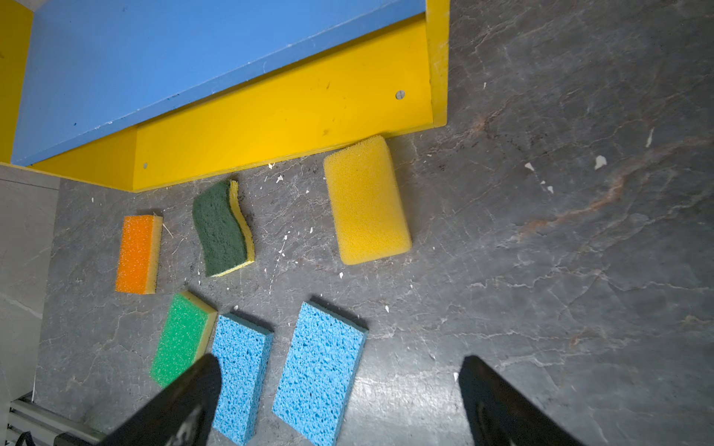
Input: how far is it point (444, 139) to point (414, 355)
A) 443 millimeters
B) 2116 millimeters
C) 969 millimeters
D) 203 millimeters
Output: D
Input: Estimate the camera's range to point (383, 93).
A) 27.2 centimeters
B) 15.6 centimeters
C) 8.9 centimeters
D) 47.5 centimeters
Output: A
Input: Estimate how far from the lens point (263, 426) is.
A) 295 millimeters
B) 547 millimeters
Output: A
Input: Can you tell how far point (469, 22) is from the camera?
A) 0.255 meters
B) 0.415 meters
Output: A
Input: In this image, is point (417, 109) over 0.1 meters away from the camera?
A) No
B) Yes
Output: B
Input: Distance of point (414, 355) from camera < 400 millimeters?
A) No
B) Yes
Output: B
